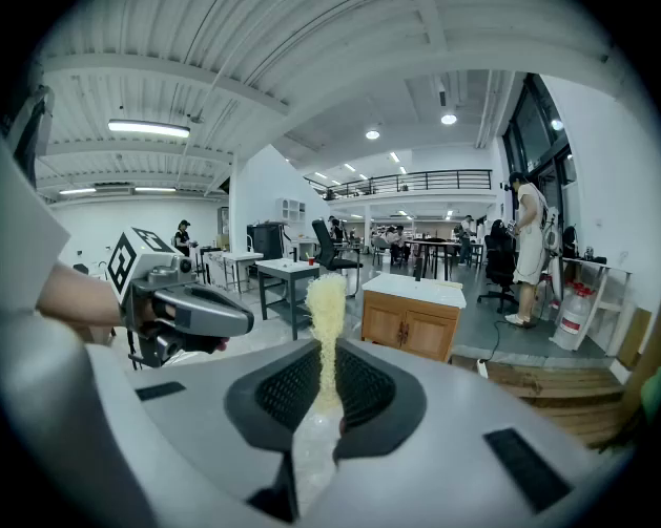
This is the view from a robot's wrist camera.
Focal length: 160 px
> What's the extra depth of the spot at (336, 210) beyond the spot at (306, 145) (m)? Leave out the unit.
2.08
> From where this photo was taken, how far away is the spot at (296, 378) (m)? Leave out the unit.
0.08
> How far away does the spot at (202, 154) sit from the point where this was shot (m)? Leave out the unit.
2.21
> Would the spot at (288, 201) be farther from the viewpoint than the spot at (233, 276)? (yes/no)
yes
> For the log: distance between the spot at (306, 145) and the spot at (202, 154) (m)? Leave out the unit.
3.43
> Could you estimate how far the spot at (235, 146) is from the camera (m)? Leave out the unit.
2.35
